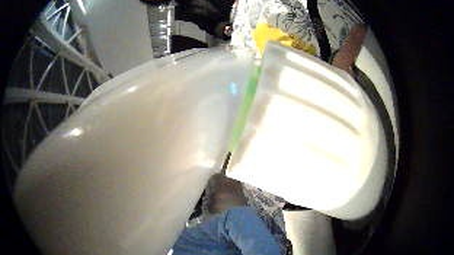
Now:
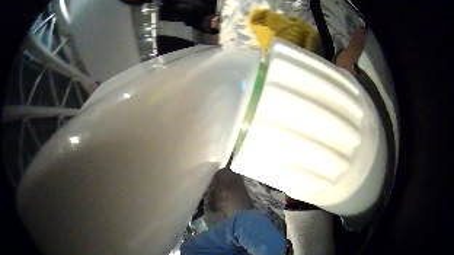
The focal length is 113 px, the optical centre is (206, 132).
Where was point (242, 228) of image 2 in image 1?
[233, 223]
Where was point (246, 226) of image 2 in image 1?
[237, 222]
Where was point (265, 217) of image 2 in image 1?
[255, 215]
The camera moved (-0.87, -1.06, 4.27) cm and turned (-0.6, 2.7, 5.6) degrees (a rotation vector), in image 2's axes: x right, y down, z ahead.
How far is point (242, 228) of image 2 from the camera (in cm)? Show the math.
Same point in image 1: (233, 223)
Lens distortion: too large to triangulate
Depth ≈ 27.0 cm
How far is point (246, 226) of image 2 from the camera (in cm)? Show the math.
Same point in image 1: (237, 222)
Lens distortion: too large to triangulate
Depth ≈ 27.0 cm
